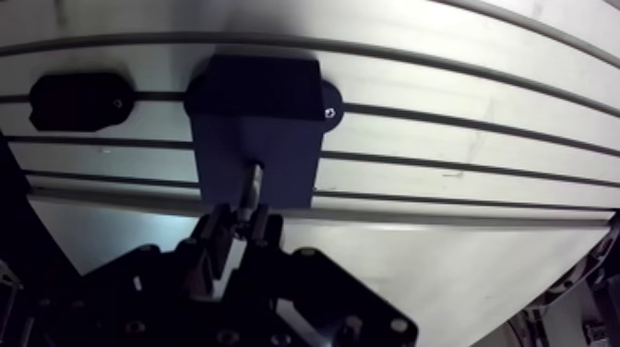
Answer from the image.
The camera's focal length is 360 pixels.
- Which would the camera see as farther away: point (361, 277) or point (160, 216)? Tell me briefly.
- Point (361, 277) is farther.
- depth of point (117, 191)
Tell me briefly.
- It's roughly 33.1 centimeters from the lens.
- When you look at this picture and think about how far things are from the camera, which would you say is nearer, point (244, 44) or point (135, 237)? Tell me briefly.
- I'd say point (244, 44).
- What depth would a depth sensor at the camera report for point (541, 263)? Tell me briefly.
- Depth: 44.4 centimeters.
